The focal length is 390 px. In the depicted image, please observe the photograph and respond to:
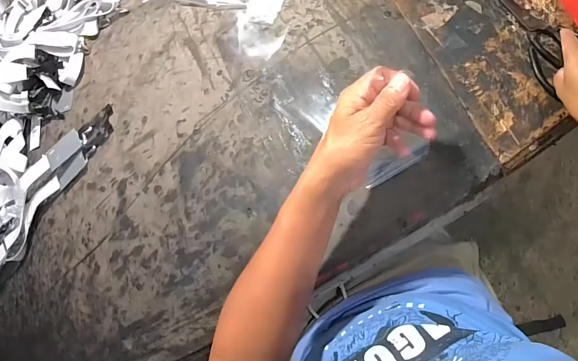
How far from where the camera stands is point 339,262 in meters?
0.444

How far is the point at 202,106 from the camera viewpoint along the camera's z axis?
53.4 centimetres

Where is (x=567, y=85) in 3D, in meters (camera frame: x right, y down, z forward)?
(0.308, -0.102, 0.337)

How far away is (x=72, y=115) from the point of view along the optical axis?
0.606 m

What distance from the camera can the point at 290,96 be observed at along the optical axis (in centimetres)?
50.2

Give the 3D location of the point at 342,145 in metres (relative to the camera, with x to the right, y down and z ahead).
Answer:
(0.047, -0.031, 0.336)

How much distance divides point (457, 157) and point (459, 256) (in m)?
0.170

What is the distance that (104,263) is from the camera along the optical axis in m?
0.537

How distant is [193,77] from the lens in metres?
0.546

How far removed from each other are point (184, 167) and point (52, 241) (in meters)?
0.305

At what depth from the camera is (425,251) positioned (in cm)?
51.8

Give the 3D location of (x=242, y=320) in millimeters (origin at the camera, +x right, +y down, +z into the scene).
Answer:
(-48, 131, 347)

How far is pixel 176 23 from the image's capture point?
571mm

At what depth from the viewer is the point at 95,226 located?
553mm

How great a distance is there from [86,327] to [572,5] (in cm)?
88.0
